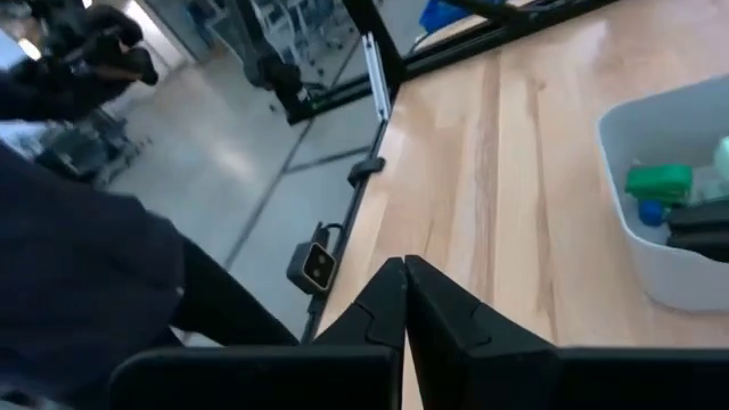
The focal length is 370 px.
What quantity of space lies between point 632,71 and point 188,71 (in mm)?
6075

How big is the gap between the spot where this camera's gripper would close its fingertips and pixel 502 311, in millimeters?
227

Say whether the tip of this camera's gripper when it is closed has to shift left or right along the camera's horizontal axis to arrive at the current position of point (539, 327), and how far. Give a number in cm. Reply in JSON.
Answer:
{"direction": "right", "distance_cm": 12.1}

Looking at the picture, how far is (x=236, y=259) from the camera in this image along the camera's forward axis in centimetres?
226.1

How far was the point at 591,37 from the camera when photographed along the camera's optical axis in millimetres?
483

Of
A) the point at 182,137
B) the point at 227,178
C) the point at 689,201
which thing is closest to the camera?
the point at 689,201

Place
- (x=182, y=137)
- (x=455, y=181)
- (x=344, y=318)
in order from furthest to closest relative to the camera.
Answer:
1. (x=182, y=137)
2. (x=455, y=181)
3. (x=344, y=318)

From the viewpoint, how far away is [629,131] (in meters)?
0.281

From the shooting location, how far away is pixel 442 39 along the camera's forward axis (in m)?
0.670

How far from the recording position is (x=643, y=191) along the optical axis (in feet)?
0.896

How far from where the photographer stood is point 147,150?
535.4 cm

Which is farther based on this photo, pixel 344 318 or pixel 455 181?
pixel 455 181

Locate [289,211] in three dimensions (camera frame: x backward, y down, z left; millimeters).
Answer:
(-2323, 36, 480)

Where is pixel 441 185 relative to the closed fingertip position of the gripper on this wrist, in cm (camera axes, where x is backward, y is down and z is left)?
(-33.3, -4.3, -8.0)

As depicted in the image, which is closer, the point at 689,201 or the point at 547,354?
the point at 547,354

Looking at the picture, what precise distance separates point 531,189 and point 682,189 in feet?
0.414

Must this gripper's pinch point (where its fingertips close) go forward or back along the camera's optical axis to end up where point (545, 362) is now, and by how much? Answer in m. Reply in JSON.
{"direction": "back", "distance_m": 0.073}

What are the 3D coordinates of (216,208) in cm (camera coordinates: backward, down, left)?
(-290.7, 2.7, 118.2)

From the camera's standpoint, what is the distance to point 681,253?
19.5 cm

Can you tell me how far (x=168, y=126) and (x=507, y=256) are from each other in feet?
20.267

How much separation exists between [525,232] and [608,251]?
68 millimetres

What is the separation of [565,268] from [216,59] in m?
5.969

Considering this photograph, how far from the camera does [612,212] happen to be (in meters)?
0.306

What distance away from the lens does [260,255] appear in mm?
2151

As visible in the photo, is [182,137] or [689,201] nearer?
[689,201]

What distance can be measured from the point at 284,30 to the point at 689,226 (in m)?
3.933

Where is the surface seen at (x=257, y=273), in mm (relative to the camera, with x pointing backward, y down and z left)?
(-2041, 380, 601)
